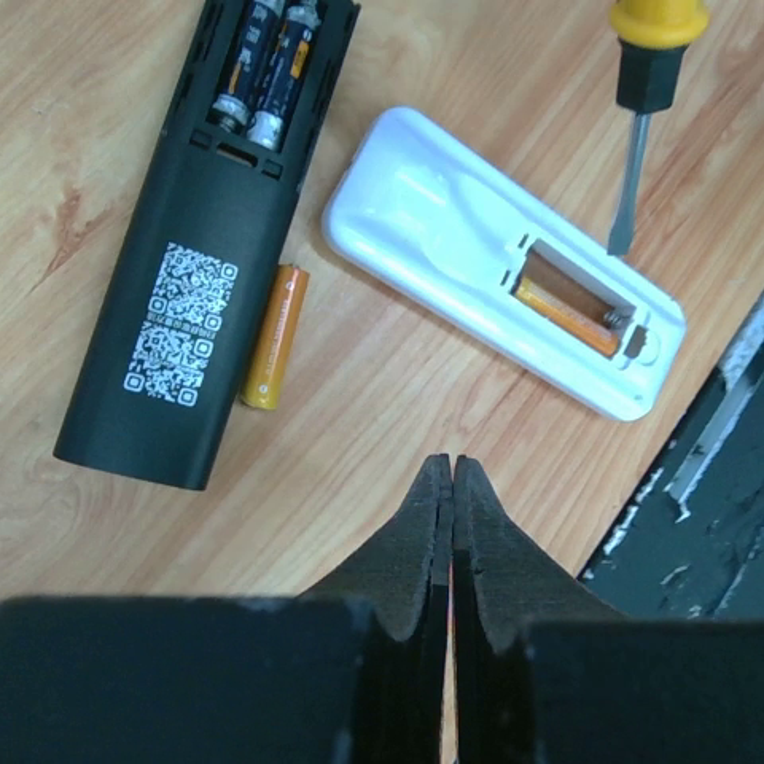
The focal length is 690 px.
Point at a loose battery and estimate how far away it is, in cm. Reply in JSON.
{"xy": [274, 338], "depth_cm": 19.9}
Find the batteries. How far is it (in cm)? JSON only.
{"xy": [569, 312], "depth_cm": 22.7}
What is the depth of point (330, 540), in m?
0.22
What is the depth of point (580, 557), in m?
0.26
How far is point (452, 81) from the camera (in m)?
0.23
